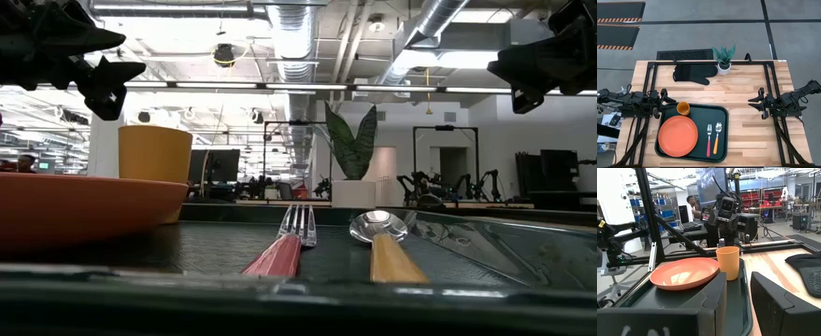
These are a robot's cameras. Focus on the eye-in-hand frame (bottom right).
- What distance along the pointing axis separates the jaws from the cup at column 727, row 263 in cm?
- 35.0cm
